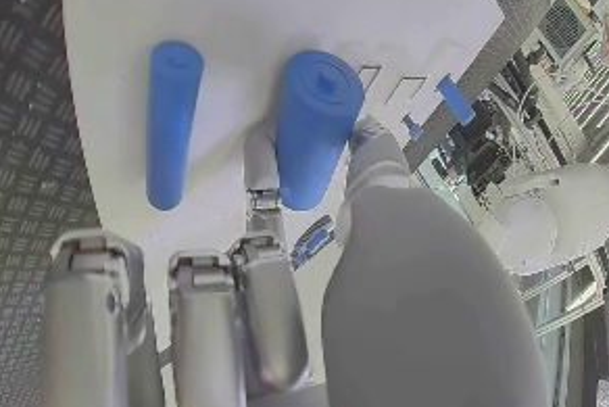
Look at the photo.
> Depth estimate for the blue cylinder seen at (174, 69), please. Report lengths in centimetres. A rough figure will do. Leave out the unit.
6
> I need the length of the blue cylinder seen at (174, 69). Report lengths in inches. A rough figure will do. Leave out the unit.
2
